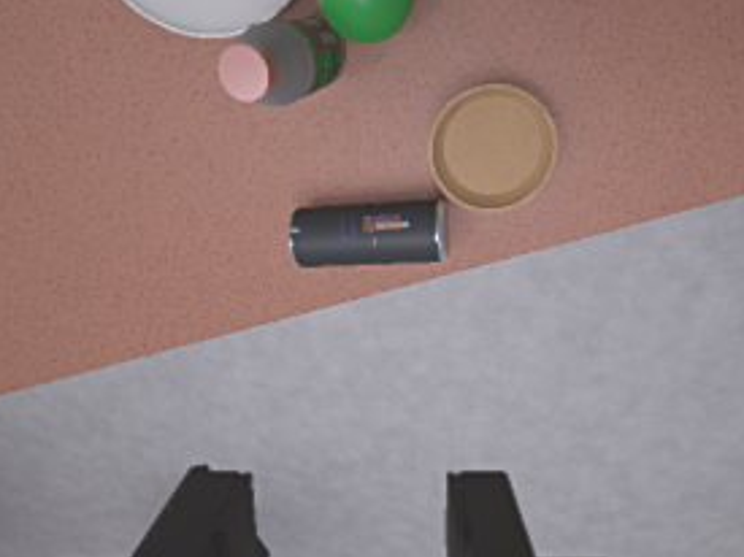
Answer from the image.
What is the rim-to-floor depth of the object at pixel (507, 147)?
1.5 cm

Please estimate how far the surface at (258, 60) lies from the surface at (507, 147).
21.0 cm

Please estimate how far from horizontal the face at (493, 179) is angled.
2 degrees

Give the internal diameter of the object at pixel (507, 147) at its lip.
9.3 cm

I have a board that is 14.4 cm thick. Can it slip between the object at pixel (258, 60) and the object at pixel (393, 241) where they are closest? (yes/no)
no

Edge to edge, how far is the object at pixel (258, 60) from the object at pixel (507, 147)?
8.3 cm

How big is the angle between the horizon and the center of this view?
60 degrees

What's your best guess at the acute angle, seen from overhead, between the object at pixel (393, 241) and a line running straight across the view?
8 degrees

